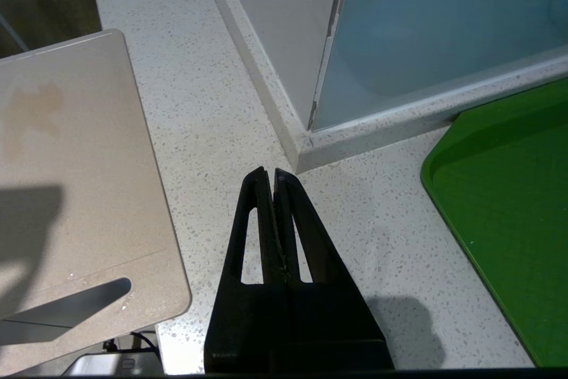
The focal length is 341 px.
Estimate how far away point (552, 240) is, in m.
0.30
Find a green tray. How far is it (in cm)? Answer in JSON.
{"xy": [512, 210], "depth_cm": 31.7}
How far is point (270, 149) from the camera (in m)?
0.36
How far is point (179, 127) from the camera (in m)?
0.38
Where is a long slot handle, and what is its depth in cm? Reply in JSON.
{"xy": [53, 310], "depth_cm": 29.6}
